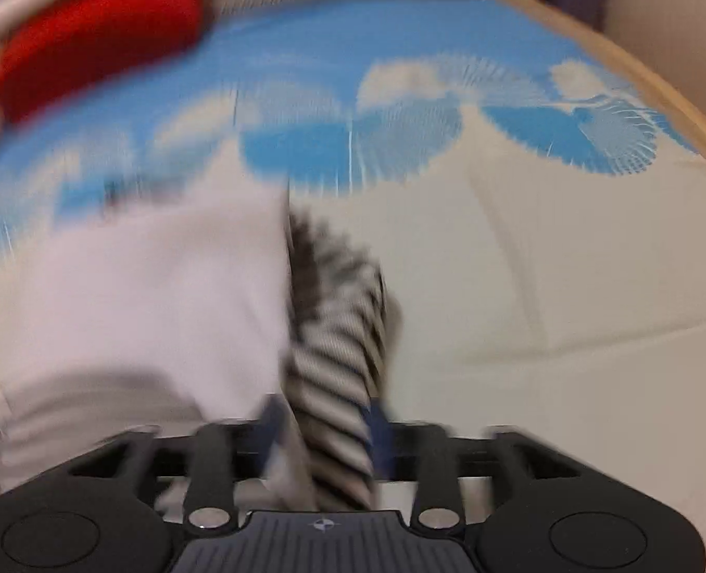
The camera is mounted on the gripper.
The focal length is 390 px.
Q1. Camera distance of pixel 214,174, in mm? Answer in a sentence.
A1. Pixel 214,174 appears at a camera distance of 408 mm.

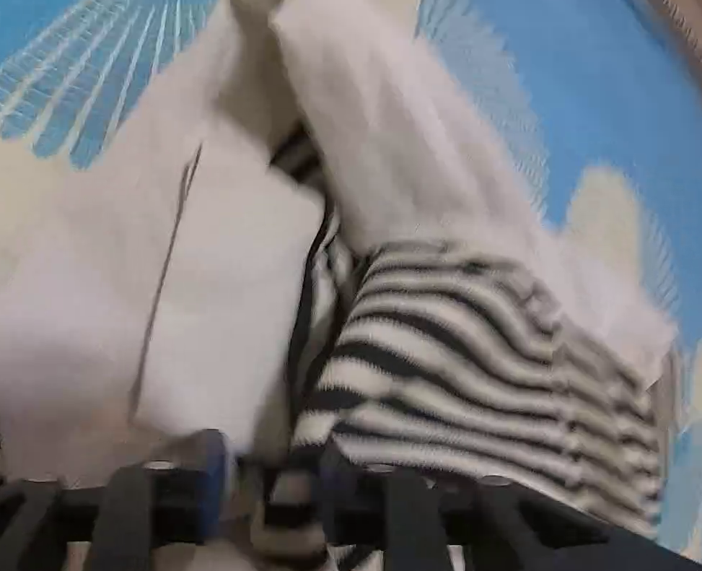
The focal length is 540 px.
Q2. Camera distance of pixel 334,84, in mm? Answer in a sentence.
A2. Pixel 334,84 appears at a camera distance of 198 mm.

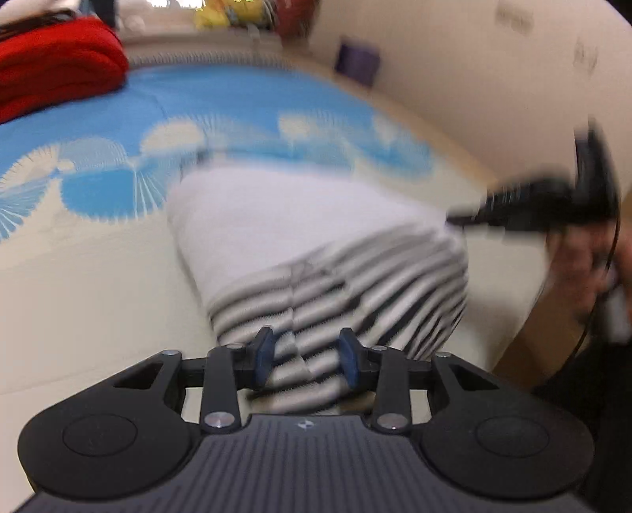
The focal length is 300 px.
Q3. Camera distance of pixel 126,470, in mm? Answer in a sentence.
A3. Pixel 126,470 appears at a camera distance of 37 mm.

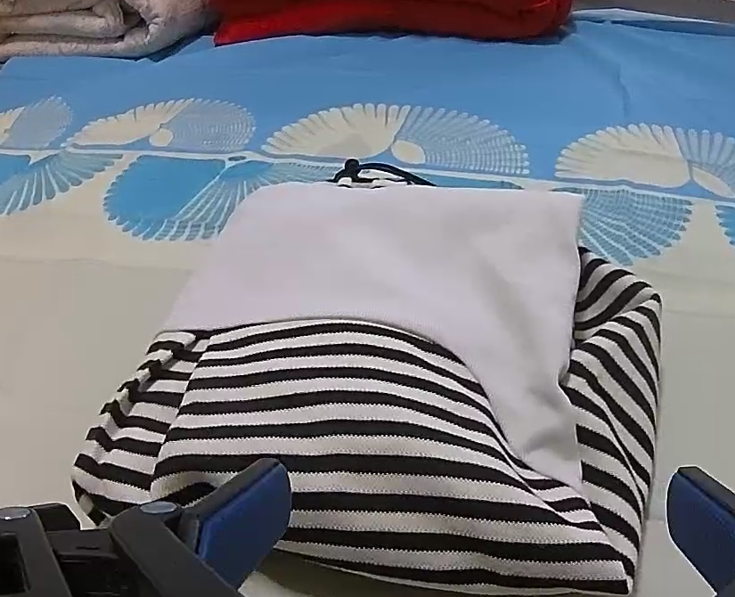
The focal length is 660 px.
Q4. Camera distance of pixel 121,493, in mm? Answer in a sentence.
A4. Pixel 121,493 appears at a camera distance of 284 mm.

